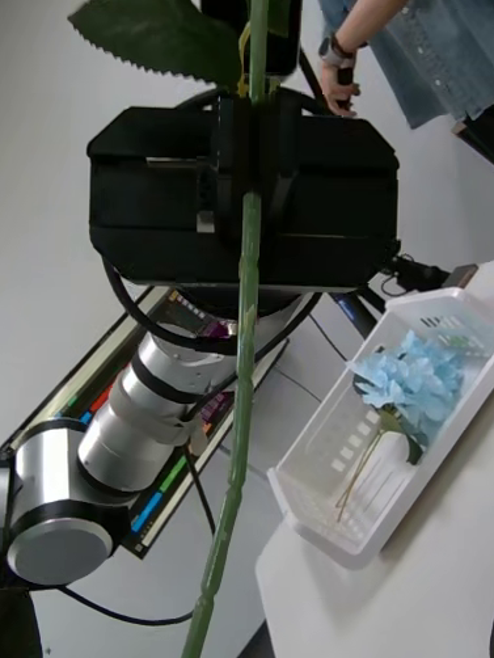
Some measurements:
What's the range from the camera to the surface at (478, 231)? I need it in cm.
254.2
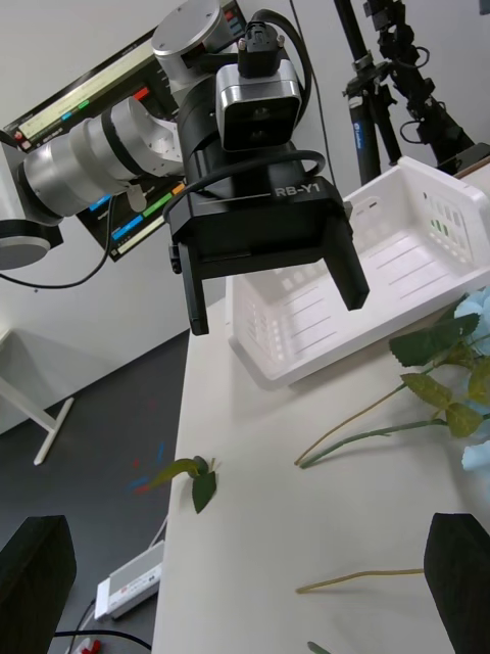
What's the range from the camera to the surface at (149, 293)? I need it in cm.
255.5
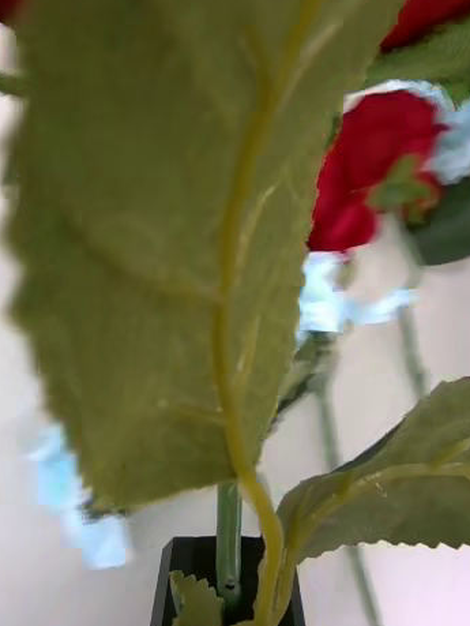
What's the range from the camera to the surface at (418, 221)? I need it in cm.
39.6
